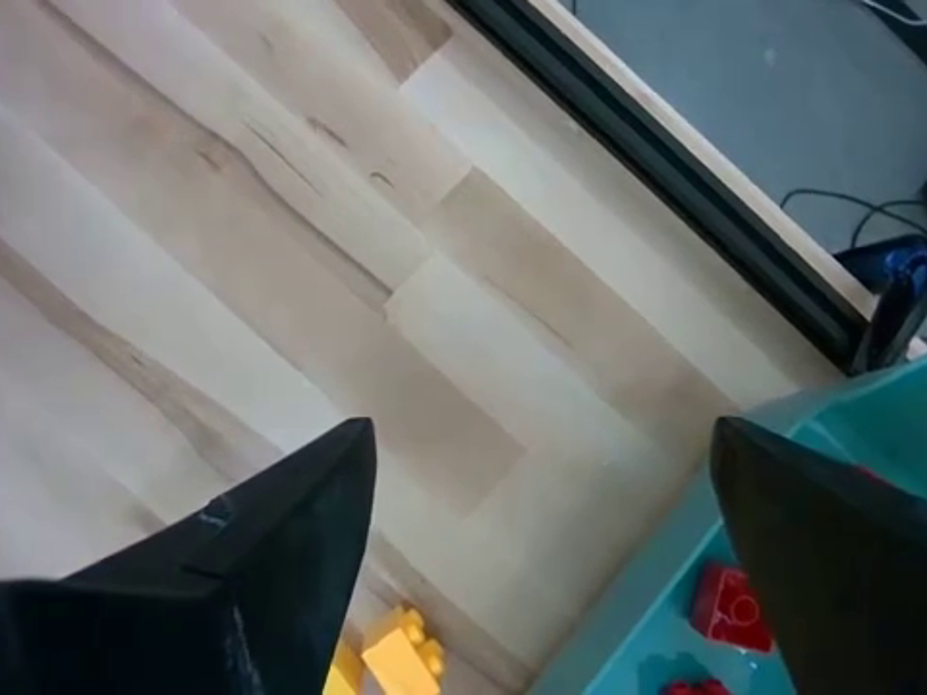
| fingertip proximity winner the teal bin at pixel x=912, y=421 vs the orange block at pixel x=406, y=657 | orange block |
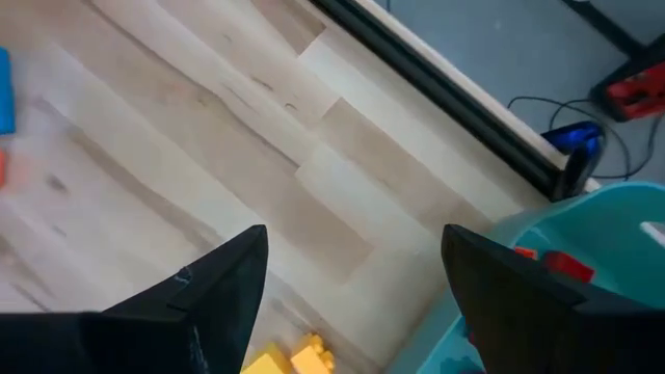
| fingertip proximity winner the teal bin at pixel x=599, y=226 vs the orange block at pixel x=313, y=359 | orange block |
